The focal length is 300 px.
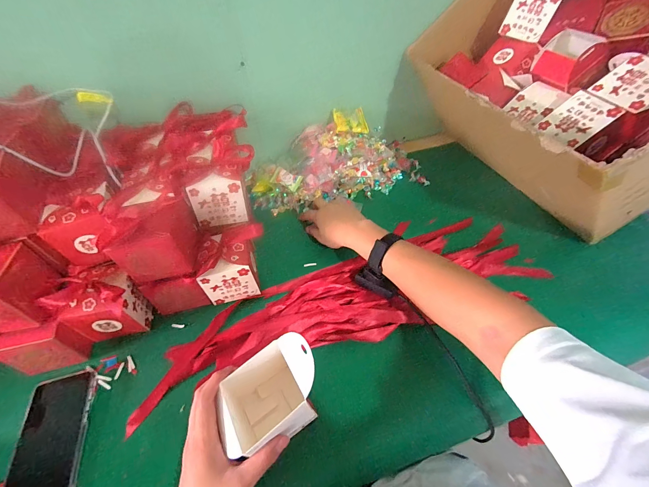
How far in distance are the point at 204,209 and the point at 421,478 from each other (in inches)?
19.72

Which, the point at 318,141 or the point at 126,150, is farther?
the point at 318,141

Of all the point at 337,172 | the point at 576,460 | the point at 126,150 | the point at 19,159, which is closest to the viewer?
the point at 576,460

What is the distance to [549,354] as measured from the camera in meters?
0.28

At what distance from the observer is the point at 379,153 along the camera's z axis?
0.70 m

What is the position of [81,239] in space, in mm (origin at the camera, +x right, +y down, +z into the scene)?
(-355, -6, 432)

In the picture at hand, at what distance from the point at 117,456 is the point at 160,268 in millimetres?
567

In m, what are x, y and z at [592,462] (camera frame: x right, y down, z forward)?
(0.215, 0.175, 0.238)

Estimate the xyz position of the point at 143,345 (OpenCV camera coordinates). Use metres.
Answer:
(-0.285, 0.160, 0.466)

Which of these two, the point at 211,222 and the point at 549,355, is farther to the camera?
the point at 211,222

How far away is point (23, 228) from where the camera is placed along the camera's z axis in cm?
39.3

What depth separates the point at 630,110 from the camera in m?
0.46

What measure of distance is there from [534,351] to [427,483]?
0.804ft

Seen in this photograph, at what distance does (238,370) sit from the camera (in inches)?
13.84

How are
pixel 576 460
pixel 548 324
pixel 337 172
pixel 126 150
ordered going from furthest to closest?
pixel 337 172, pixel 126 150, pixel 548 324, pixel 576 460

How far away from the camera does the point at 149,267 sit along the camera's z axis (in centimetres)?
41.9

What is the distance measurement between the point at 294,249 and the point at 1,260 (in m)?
0.44

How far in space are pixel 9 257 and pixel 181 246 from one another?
7.97 inches

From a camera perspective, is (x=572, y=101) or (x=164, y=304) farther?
(x=572, y=101)

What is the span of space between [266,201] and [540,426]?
0.59 m

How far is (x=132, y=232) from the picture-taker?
0.39 metres

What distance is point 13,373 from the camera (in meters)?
0.42

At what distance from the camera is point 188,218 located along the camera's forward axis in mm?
456
